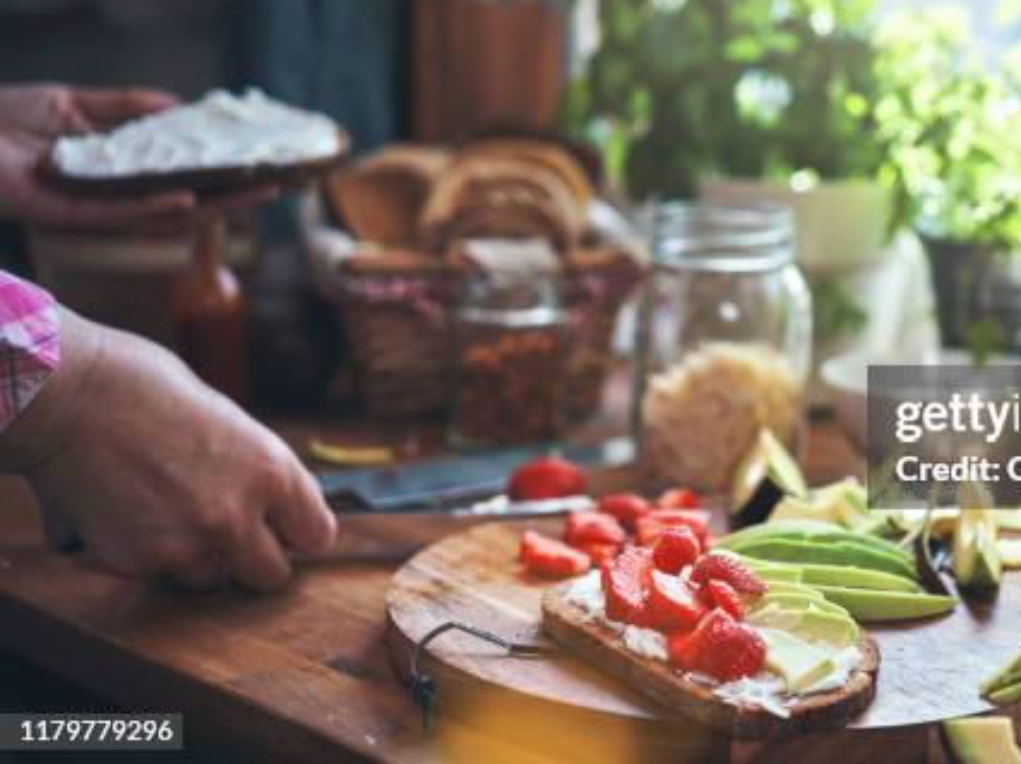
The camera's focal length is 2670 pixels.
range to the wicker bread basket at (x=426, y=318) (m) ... 1.67
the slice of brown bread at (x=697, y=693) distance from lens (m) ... 1.15
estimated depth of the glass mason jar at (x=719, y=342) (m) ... 1.60
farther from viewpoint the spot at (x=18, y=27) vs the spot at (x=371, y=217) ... spot at (x=18, y=27)
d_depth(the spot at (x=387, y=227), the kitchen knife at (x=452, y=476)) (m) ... 0.24
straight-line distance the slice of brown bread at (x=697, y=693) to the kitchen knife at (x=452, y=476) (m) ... 0.40
